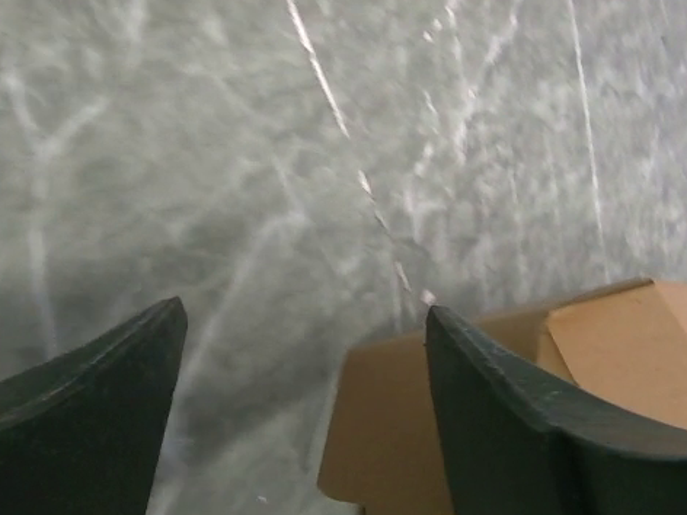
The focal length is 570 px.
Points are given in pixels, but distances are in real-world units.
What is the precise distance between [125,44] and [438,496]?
167 millimetres

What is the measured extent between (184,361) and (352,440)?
63mm

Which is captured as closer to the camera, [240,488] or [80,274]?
[80,274]

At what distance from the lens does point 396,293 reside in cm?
23.4

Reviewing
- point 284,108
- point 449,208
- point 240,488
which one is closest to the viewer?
point 240,488

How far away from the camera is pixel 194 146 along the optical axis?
191mm

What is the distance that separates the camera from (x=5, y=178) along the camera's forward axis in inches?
6.15

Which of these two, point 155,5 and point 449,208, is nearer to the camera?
point 155,5

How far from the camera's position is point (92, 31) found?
17.5 centimetres

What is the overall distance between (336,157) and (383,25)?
7.0 centimetres

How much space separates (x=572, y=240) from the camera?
0.310 metres

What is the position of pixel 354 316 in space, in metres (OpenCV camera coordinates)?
(0.004, 0.023, 0.221)

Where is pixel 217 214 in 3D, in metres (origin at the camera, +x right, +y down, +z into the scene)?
(-0.043, -0.015, 0.193)

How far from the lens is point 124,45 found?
181 mm

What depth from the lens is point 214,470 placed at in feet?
0.596

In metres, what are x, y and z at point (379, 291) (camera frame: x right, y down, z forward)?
(0.014, 0.014, 0.229)

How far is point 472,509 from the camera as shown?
10.3cm

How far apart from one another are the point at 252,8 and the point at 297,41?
0.021m

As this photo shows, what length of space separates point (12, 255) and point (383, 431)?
0.402 ft

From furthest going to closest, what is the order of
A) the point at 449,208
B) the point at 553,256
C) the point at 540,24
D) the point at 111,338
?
the point at 540,24, the point at 553,256, the point at 449,208, the point at 111,338

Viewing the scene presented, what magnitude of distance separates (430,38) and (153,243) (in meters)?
0.165

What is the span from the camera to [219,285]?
0.190 metres
